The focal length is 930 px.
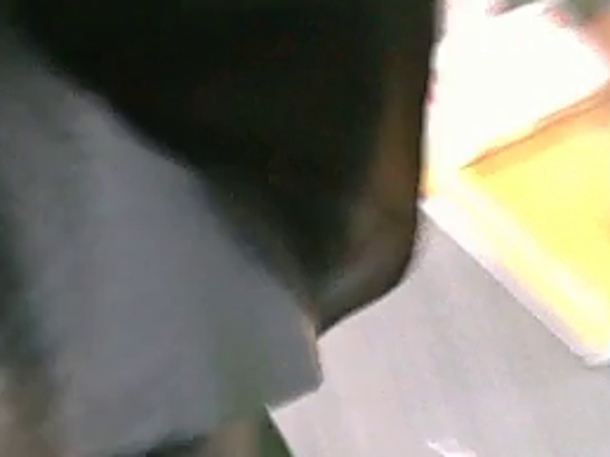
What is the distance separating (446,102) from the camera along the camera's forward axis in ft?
1.757

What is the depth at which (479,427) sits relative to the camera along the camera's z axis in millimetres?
474

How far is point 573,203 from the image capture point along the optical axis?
1.759 feet

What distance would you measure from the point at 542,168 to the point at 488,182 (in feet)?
0.109

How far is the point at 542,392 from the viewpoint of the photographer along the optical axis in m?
0.486

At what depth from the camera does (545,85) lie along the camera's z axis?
1.791 ft

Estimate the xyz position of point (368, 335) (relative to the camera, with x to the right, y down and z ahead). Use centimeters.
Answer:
(3.4, 5.9, 50.1)

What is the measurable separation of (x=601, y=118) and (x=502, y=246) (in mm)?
106

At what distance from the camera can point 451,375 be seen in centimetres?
49.0

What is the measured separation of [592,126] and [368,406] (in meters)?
0.220

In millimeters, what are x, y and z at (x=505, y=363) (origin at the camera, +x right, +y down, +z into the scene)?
(106, 73, 494)

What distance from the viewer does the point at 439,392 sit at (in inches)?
19.07

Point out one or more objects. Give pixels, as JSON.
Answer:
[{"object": "bag film", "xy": [69, 142]}]

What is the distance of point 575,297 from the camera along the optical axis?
0.505m
